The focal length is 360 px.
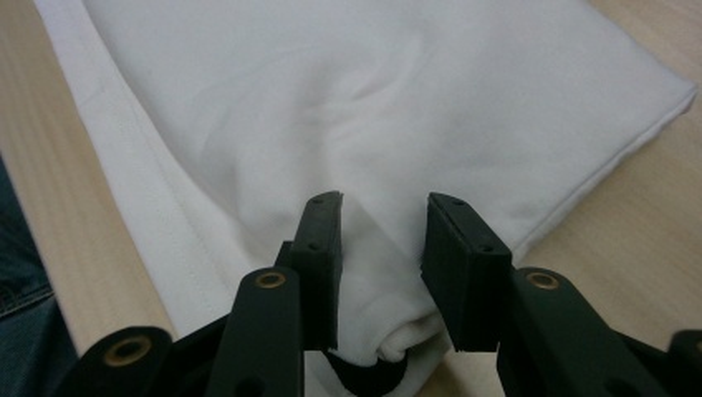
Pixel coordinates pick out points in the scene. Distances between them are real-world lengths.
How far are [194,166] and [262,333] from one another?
83mm

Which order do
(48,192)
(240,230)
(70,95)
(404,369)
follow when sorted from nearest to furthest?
(404,369) < (240,230) < (48,192) < (70,95)

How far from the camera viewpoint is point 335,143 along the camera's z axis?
12.5cm

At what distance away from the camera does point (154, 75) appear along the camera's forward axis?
150mm

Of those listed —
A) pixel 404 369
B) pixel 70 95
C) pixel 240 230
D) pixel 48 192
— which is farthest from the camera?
pixel 70 95

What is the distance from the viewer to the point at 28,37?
0.541 feet

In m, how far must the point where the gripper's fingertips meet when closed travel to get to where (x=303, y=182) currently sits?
0.026

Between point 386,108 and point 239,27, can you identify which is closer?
point 386,108

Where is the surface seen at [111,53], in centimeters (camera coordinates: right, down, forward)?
(-10.7, -6.5, 16.0)

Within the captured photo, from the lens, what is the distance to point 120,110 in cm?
14.0

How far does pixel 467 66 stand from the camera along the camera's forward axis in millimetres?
142

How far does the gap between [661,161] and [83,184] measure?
0.679 ft

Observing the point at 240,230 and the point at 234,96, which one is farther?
the point at 234,96

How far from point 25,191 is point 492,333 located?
16.0 cm

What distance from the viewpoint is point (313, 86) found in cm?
14.0

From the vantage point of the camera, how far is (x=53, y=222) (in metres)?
0.124

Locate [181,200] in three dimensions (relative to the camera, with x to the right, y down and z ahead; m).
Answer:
(-0.053, 0.001, 0.113)

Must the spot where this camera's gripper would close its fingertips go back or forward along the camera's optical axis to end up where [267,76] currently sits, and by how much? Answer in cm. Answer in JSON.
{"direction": "forward", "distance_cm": 3.2}

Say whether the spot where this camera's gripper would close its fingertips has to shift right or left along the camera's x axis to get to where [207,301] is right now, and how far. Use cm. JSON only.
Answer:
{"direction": "left", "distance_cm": 4.6}

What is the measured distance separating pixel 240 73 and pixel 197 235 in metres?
0.075

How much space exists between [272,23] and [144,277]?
0.120m

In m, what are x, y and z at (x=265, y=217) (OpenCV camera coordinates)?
(-0.025, 0.006, 0.107)

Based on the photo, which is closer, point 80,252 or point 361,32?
point 80,252

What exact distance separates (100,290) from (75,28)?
130 mm

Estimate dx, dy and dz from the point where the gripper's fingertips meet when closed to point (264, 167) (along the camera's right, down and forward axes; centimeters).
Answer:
(-3.7, -1.6, 0.4)

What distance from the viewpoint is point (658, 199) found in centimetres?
11.9

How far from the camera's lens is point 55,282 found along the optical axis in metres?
0.115
